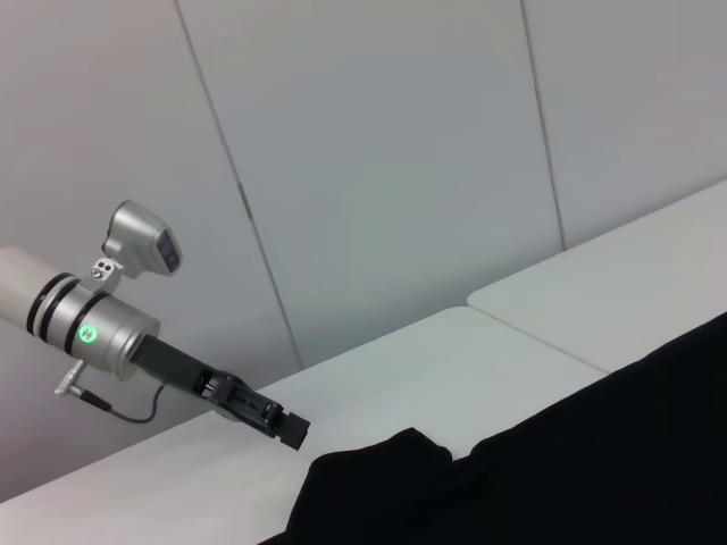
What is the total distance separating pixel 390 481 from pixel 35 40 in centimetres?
54.1

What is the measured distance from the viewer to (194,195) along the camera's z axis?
0.774 meters

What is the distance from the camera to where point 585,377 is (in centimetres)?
63.1

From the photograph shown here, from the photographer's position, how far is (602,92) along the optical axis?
0.888 meters

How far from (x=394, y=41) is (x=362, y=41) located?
1.49 inches

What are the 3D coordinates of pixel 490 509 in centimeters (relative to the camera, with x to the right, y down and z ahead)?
(8.7, 17.0, 50.0)

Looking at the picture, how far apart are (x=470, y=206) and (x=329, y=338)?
0.813 ft

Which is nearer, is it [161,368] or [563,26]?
[161,368]

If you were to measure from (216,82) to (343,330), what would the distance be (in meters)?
0.337

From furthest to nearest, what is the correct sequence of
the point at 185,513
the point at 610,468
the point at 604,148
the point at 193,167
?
1. the point at 604,148
2. the point at 193,167
3. the point at 185,513
4. the point at 610,468

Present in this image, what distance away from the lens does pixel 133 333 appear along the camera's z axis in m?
0.515

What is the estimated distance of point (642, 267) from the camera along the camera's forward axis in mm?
806

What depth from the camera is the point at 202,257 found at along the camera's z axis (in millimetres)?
799

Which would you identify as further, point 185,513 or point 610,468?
point 185,513

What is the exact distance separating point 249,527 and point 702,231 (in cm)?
63.8

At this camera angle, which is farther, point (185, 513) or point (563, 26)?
point (563, 26)

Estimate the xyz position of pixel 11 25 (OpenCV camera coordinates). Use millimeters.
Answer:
(-347, -242, 671)

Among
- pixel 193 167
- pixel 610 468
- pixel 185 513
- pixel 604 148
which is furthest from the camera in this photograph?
pixel 604 148

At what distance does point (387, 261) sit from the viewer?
869 millimetres

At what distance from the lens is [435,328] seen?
0.811 meters

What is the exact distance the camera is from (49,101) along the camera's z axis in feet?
2.304

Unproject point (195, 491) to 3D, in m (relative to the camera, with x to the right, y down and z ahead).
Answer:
(-0.160, 0.199, 0.637)

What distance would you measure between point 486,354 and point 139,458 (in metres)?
0.380
